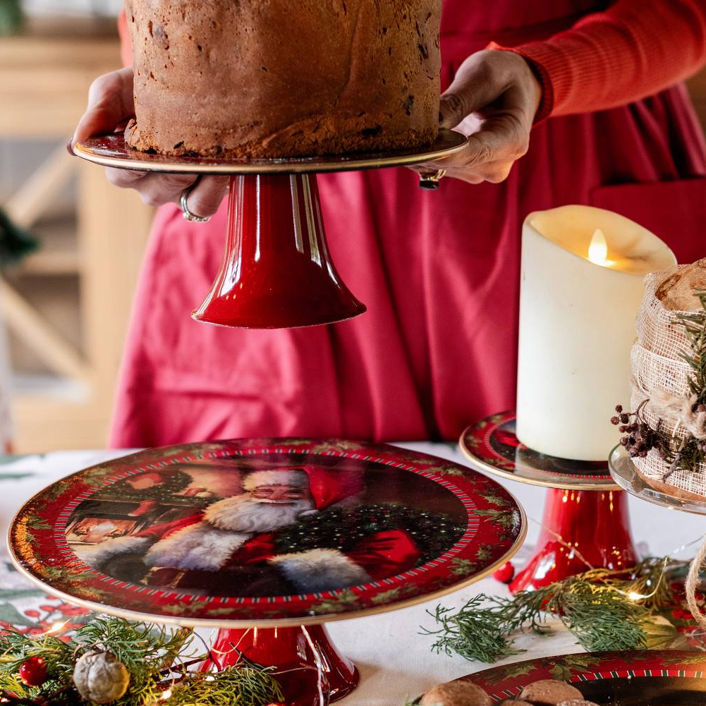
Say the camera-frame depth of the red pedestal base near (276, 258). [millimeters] ~1287 mm
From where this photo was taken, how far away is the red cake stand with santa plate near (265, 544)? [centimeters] ~120.8 cm
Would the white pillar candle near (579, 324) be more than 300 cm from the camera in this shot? no
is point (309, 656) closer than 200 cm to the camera yes
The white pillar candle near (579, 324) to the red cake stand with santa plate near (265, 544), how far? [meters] ~0.267 m
